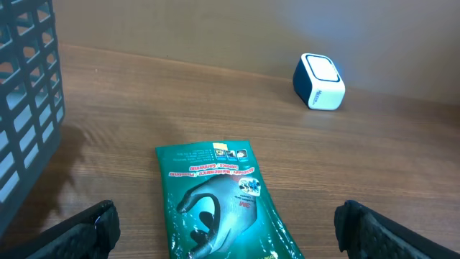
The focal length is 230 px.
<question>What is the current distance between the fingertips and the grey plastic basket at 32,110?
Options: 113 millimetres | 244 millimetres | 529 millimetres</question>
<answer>244 millimetres</answer>
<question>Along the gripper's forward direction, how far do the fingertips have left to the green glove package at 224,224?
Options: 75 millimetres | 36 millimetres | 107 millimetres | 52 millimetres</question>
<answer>107 millimetres</answer>
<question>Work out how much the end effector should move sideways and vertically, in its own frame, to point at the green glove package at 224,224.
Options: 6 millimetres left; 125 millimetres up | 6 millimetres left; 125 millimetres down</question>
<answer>6 millimetres left; 125 millimetres down</answer>
